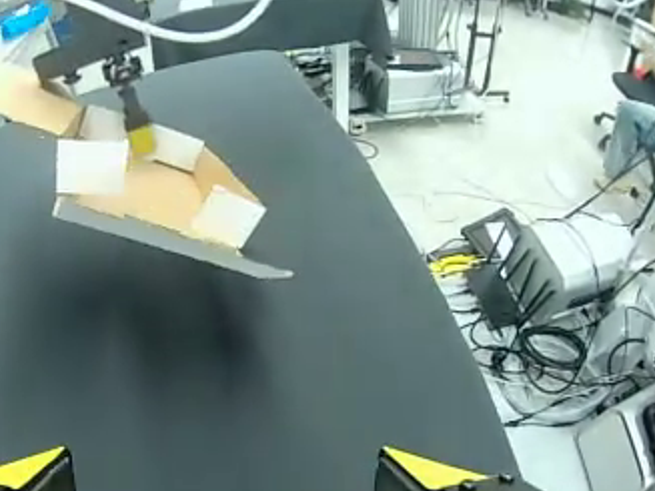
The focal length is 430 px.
For this image, determine the depth of the surface at (509, 169). Measure in cm.
183 cm
camera to the surface at (157, 153) longer than camera to the surface at (201, 65)?
no
Please report the distance between the lens and the surface at (409, 71). Measure in cm.
177 cm
How far does the surface at (419, 357) lie from the point of view of this shot in cm?
36 cm
The surface at (177, 329) — depth in cm?
37 cm
